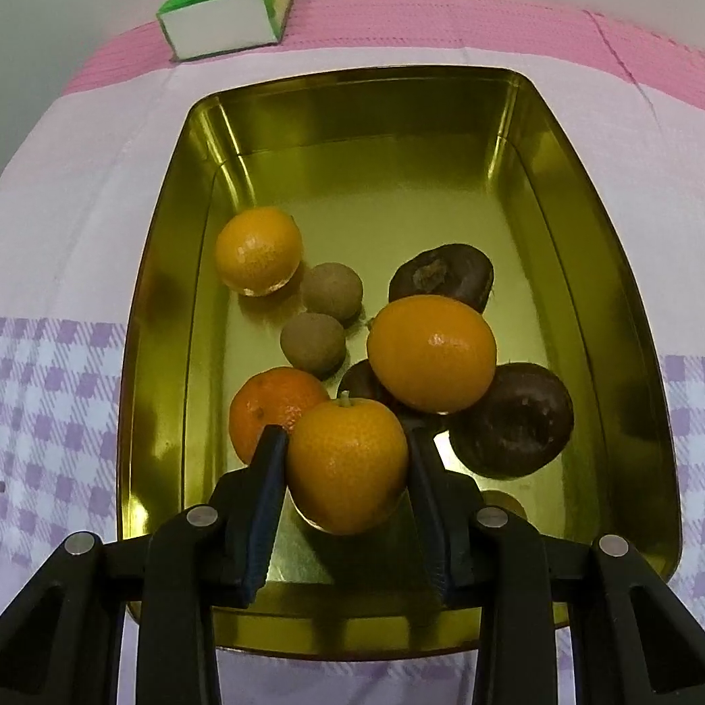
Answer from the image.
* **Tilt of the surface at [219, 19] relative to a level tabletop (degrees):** 89
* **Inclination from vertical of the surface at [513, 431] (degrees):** 55
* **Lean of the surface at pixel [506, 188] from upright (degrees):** 88
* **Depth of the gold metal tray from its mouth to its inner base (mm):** 43
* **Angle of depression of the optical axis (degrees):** 70
